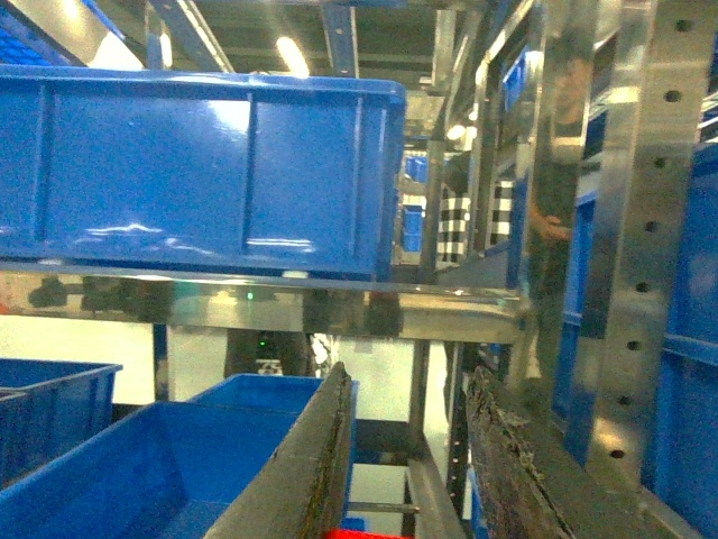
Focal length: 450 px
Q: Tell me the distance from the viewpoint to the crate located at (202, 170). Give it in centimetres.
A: 40.1 centimetres, roughly.
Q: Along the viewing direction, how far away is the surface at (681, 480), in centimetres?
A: About 39.6 centimetres.
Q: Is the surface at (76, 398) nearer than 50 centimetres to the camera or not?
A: no
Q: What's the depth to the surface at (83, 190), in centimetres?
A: Roughly 41.1 centimetres from the viewpoint.
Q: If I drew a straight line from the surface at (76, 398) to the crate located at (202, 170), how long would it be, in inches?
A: Best guess: 36.0 inches.
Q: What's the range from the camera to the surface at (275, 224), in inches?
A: 15.7 inches, roughly.
